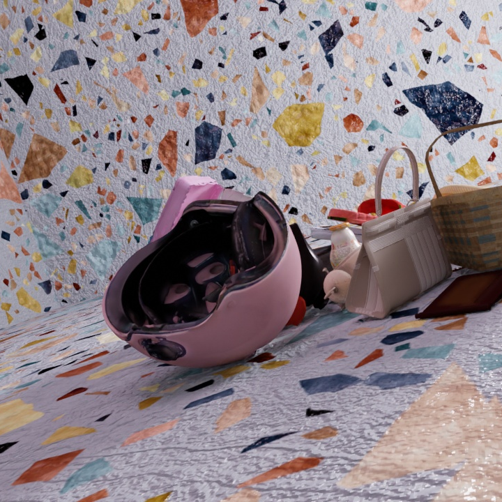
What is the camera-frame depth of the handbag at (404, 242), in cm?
82.9
